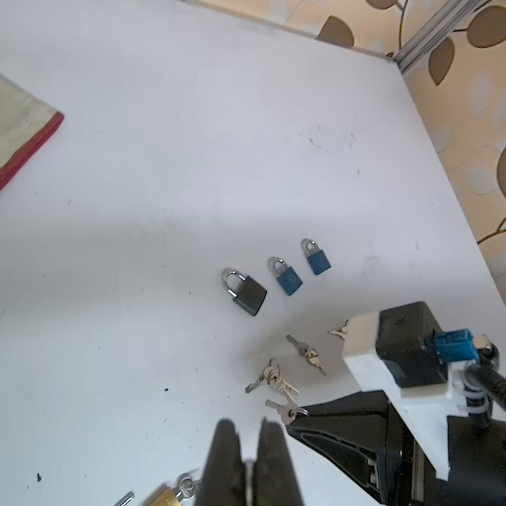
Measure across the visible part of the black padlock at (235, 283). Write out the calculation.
True size: about 5.4 cm
Edge pixels: (222, 272), (261, 305)
Apparent size = sqrt((261 - 222)^2 + (305 - 272)^2) = 51 px
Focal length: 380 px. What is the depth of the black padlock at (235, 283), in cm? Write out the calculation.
Depth = focal length * true size / apparent size = 380 * 5.4 / 51 = 40.2 cm
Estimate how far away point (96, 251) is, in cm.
35.8
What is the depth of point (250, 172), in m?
0.493
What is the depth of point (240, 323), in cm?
40.0
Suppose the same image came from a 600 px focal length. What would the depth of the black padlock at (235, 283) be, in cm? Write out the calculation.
Depth = focal length * true size / apparent size = 600 * 5.4 / 51 = 63.5 cm
